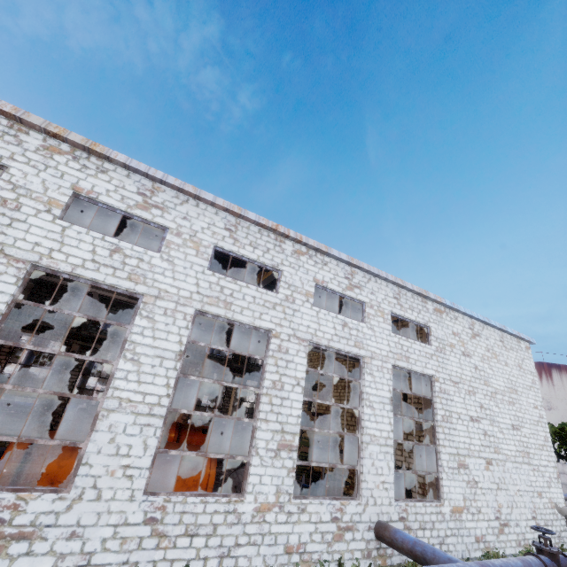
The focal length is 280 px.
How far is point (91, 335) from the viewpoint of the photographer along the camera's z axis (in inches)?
875

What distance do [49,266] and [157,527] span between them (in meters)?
7.47

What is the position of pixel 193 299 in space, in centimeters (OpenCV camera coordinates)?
(-300, 55, 946)

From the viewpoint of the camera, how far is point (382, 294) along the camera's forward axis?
14.0m

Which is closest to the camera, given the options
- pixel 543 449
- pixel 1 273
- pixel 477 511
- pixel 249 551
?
pixel 1 273

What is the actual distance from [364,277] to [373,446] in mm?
7190

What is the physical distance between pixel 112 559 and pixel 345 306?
50.9ft

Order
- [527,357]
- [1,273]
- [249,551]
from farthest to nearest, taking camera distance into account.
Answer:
[527,357] > [249,551] > [1,273]

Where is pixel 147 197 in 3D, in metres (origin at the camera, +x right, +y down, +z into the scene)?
(-4.70, -2.98, 9.80)

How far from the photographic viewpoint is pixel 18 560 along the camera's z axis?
598 centimetres

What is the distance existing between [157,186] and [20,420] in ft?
69.1

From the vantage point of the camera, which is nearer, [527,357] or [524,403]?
[524,403]

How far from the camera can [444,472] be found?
40.5ft

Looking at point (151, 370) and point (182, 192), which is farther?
point (182, 192)

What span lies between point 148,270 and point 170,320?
1748 millimetres

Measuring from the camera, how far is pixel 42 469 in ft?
28.1

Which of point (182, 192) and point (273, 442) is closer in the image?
point (273, 442)

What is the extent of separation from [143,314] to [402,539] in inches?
428

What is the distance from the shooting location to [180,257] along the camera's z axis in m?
9.69

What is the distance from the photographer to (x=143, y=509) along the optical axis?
23.6 ft

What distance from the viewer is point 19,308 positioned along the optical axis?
21.0 metres

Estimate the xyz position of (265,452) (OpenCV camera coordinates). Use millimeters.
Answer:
(-580, 5386, 9047)

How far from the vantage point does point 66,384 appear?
70.0ft
